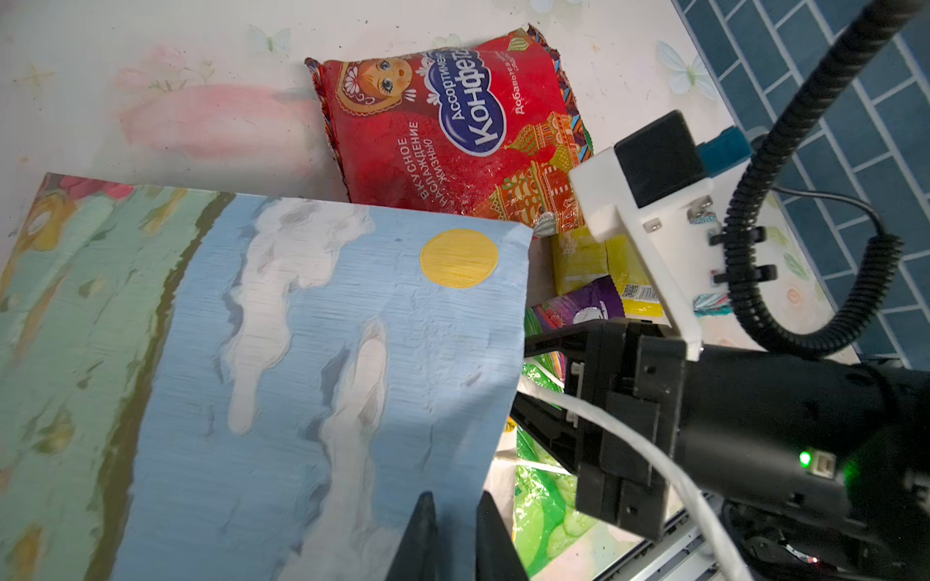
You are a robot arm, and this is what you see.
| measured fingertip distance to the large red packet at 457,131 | 26.3 centimetres. |
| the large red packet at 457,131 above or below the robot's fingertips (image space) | Above. |
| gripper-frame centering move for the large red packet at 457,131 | Right by 0.2 centimetres, up by 9.1 centimetres. |
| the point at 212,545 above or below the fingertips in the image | Below. |
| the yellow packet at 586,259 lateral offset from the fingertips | Right by 13.7 centimetres. |
